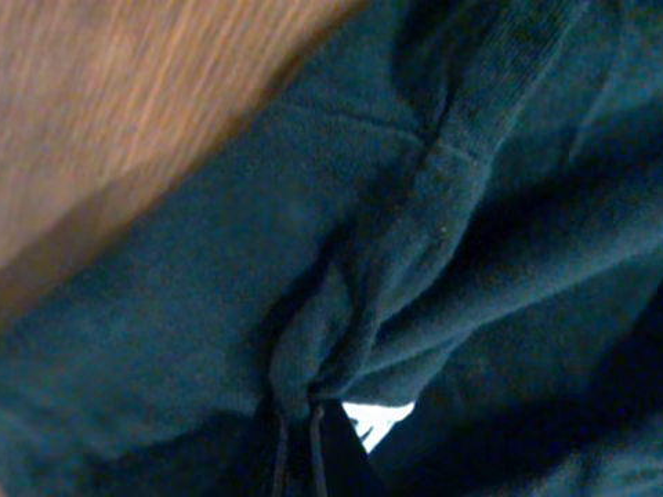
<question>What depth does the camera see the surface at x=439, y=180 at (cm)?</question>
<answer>~9.3cm</answer>
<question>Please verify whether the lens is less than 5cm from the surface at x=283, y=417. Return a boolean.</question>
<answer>False</answer>
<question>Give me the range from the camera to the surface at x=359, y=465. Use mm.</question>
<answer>~62mm</answer>
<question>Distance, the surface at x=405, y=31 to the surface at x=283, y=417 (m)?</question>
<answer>~0.074m</answer>
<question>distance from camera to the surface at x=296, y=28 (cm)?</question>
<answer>~8.5cm</answer>
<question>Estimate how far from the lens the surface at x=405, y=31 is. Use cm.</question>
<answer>~8.5cm</answer>
